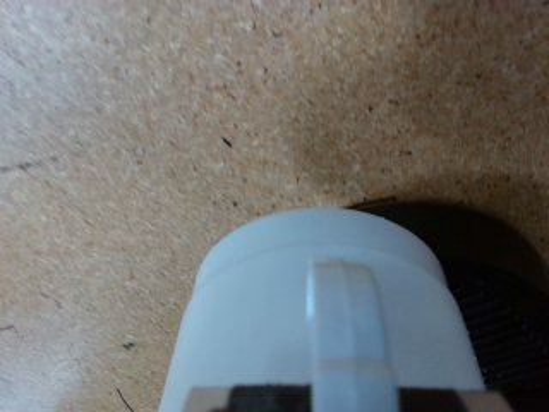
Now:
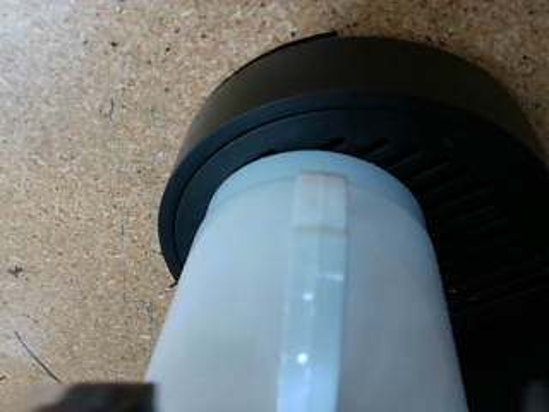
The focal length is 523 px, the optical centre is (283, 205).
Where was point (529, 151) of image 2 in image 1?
[536, 290]
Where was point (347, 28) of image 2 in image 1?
[403, 195]
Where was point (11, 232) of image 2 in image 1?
[131, 319]
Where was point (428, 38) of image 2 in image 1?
[461, 201]
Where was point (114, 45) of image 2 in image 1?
[234, 204]
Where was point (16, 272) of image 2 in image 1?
[129, 346]
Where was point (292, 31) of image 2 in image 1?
[364, 197]
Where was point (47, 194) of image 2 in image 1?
[166, 293]
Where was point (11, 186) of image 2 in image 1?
[139, 288]
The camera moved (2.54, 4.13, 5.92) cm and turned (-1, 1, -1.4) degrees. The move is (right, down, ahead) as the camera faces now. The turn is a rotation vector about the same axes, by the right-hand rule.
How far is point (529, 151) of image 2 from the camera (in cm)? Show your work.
Match in image 1: (536, 290)
Lens distortion: small
Corrected for the turn = (536, 290) rotated by (1, -1, 1.4) degrees = (522, 286)
Disparity in y = 286 - 151 = 135 px
Pixels from centre = 286 - 205 = 81 px
Depth = (focal length * move down - pixels from centre * move ahead) / disparity = (523 * 4.13 - 81 * 5.92) / 135 = (2159.99 - 479.52) / 135 = 1680.47 / 135 = 12.4 cm
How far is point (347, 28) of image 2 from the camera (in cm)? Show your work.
Match in image 1: (403, 195)
Lens distortion: small
Corrected for the turn = (403, 195) rotated by (1, -1, 1.4) degrees = (394, 189)
Disparity in y = 189 - 28 = 161 px
Pixels from centre = 189 - 205 = -16 px
Depth = (focal length * move down - pixels from centre * move ahead) / disparity = (523 * 4.13 - (-16) * 5.92) / 161 = (2159.99 - (-94.72)) / 161 = 2254.71 / 161 = 14.0 cm
